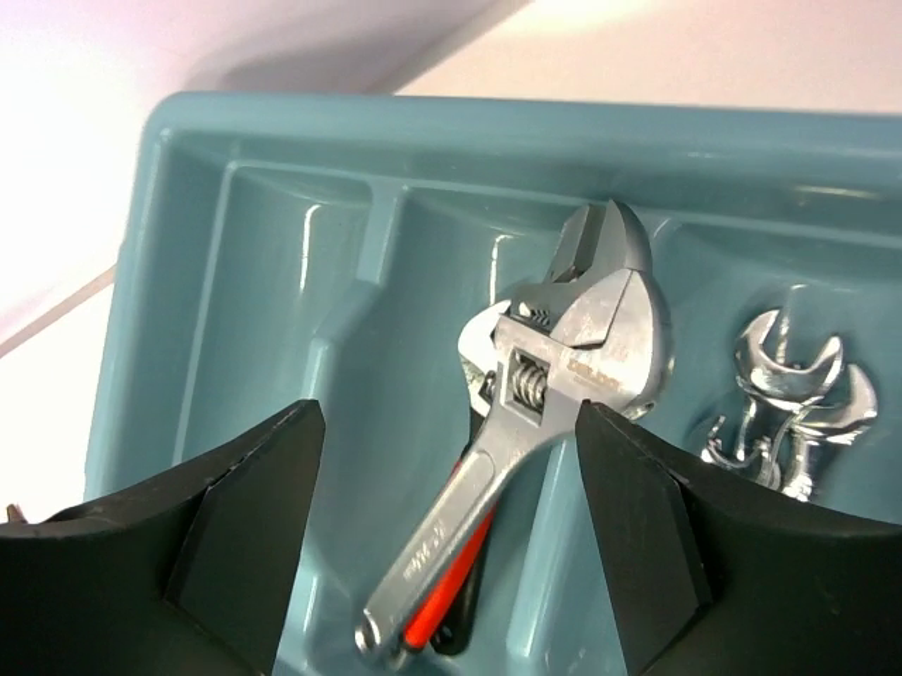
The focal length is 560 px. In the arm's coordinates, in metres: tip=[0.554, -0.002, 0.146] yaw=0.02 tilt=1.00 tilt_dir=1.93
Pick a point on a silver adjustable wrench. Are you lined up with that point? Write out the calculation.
Silver adjustable wrench: pixel (565, 382)
Going straight down, the gripper lands at: (528, 401)
Offset right in the image ~ 0.016 m
Offset up in the image ~ 0.008 m
Image right, in the arm's axes = (cos(yaw), sin(yaw)) = (cos(0.02), sin(0.02)) = (1.000, 0.020)
Image up, in the arm's axes = (-sin(yaw), cos(yaw)) = (-0.020, 1.000)
Move = offset right * image right + offset up * image up = 0.016 * (1.000, 0.020) + 0.008 * (-0.020, 1.000) = (0.016, 0.008) m
New position = tip + move = (0.554, -0.002) + (0.016, 0.008) = (0.570, 0.006) m
Distance to move = sqrt(0.016**2 + 0.008**2) = 0.018 m
Lined up (within 0.02 m)? 0.018 < 0.02, so yes
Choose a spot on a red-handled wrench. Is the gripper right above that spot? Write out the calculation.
Red-handled wrench: pixel (446, 589)
Going straight down, the gripper lands at: (528, 401)
Offset right in the image ~ -0.054 m
Offset up in the image ~ -0.090 m
Image right, in the arm's axes = (cos(yaw), sin(yaw)) = (cos(0.02), sin(0.02)) = (1.000, 0.020)
Image up, in the arm's axes = (-sin(yaw), cos(yaw)) = (-0.020, 1.000)
Move = offset right * image right + offset up * image up = -0.054 * (1.000, 0.020) + (-0.090) * (-0.020, 1.000) = (-0.052, -0.091) m
New position = tip + move = (0.554, -0.002) + (-0.052, -0.091) = (0.502, -0.093) m
Distance to move = sqrt((-0.052)**2 + (-0.091)**2) = 0.105 m
Lined up (within 0.02 m)? 0.105 >= 0.02, so no
